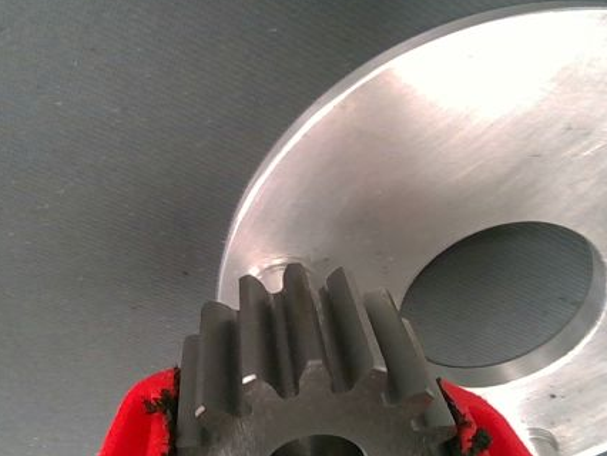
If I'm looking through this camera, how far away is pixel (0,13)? 98 mm.
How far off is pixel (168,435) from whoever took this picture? 75 mm.
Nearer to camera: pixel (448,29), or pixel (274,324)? Pixel (274,324).
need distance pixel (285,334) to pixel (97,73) 63 mm.
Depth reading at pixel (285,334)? 82 mm.
